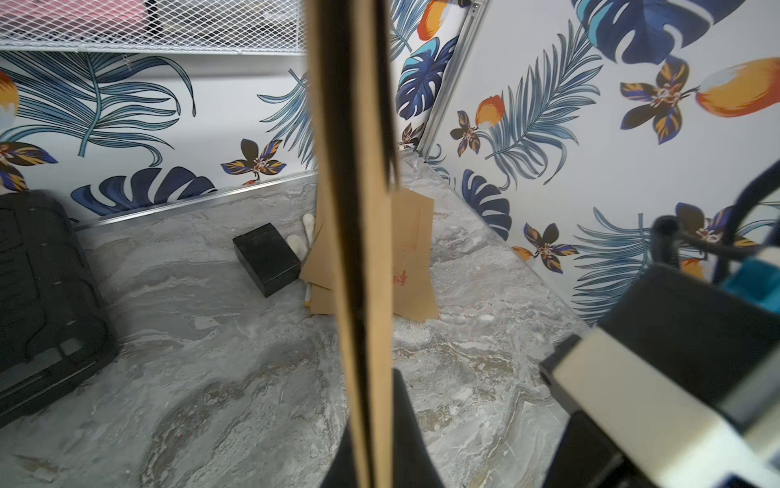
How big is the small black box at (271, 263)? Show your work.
Physical size ~ 11.1 cm
Edges: (250, 231), (286, 285)
Size in pixels = sqrt((286 - 250)**2 + (285 - 231)**2) = 65 px
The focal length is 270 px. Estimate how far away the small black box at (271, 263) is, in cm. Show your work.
Distance = focal length * physical size / size in pixels = 270 * 11.1 / 65 = 46.1 cm
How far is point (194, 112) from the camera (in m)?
0.445
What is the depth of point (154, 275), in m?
0.425
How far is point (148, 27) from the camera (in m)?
0.245
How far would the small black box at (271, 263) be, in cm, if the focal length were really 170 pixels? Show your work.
Distance = focal length * physical size / size in pixels = 170 * 11.1 / 65 = 29.0 cm
